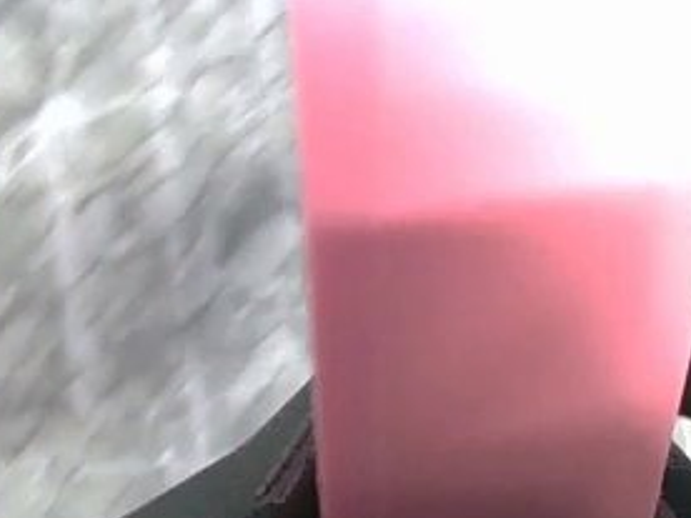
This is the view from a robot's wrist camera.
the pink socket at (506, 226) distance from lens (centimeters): 6.6
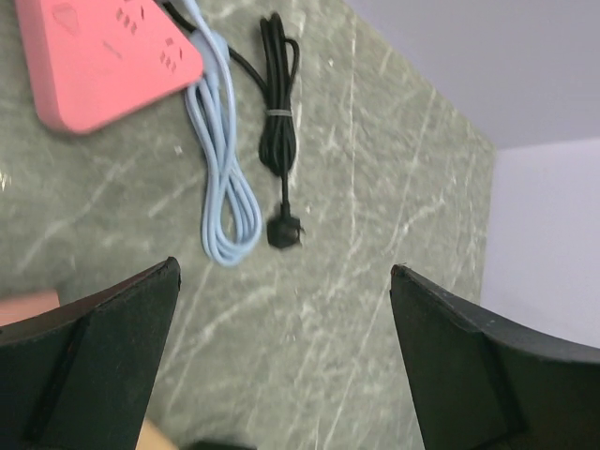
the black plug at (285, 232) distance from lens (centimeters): 40.1
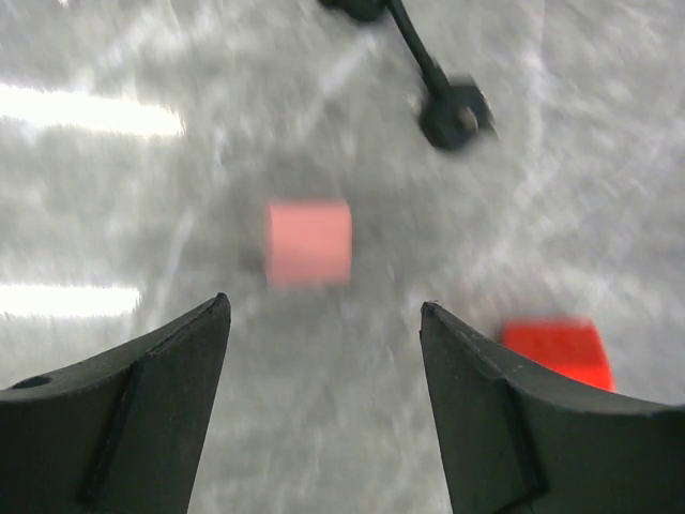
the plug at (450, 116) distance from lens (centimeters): 22.9
